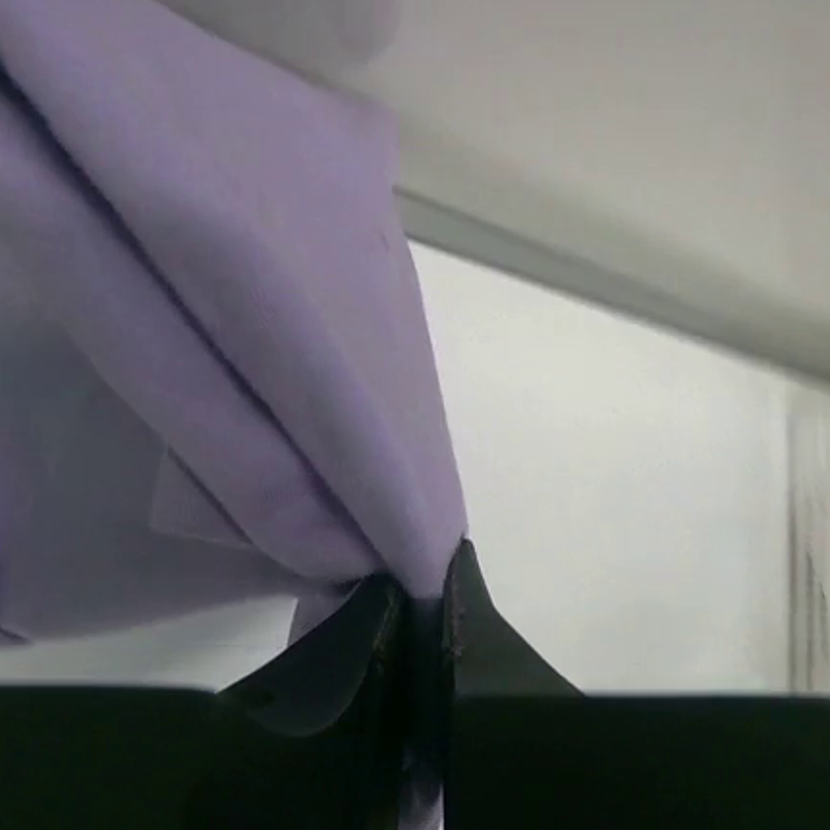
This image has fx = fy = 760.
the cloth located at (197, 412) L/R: left
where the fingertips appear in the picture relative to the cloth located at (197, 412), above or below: below
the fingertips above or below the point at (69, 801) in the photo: above
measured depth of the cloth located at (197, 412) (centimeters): 12.9
